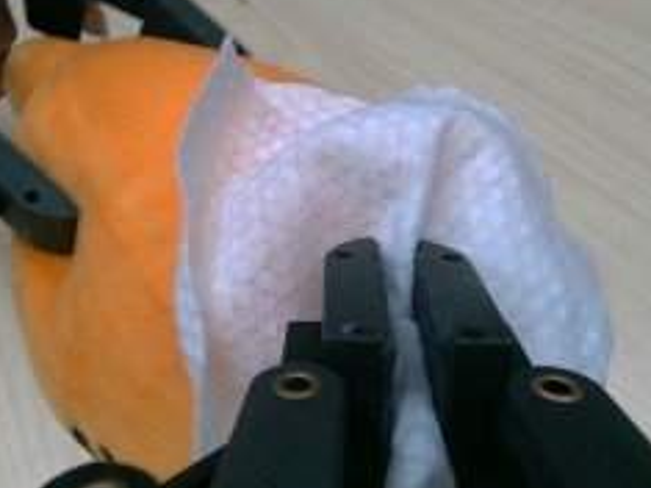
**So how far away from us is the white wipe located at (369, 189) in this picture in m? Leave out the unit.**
0.121

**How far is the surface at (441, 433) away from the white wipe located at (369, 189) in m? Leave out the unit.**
0.056

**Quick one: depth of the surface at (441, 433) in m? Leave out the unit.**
0.079

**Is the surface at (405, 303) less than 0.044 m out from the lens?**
no

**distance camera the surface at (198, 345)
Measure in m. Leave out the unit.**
0.110

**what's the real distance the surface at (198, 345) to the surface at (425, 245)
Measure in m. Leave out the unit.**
0.045

